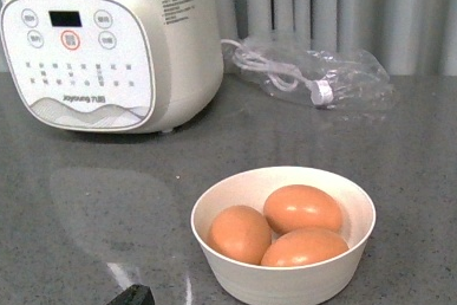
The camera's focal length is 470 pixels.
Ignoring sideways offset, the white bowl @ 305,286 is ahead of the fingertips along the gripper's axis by 13.5 cm.
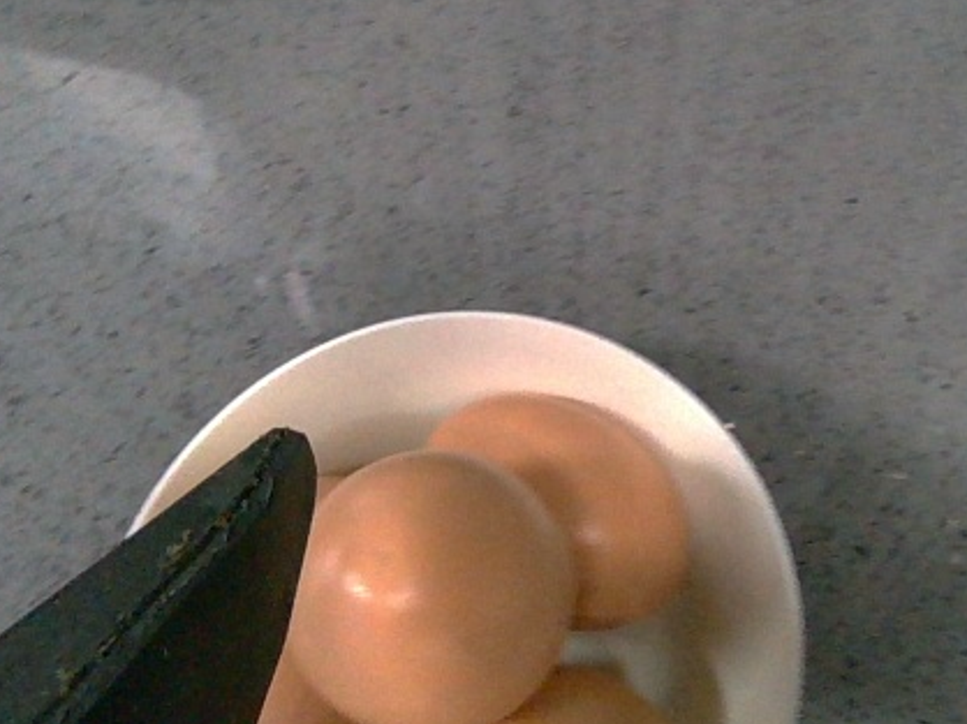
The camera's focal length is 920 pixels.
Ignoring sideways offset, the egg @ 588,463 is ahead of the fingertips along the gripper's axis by 5.4 cm.
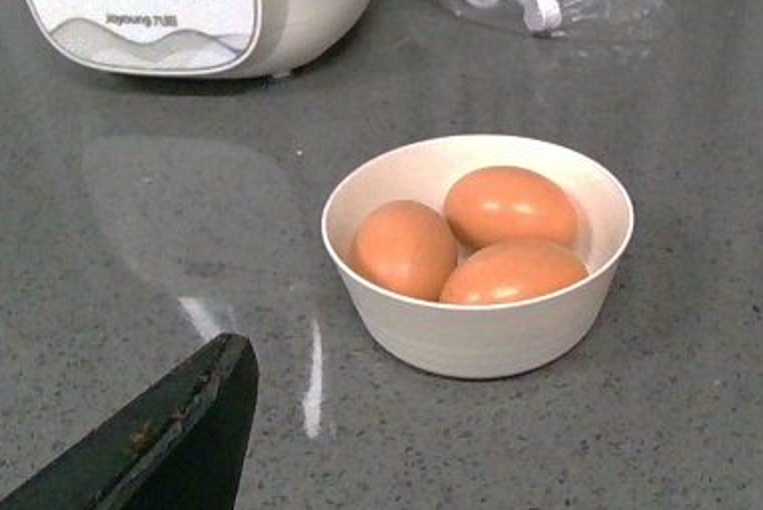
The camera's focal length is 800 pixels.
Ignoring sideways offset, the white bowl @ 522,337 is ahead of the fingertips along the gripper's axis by 13.5 cm.
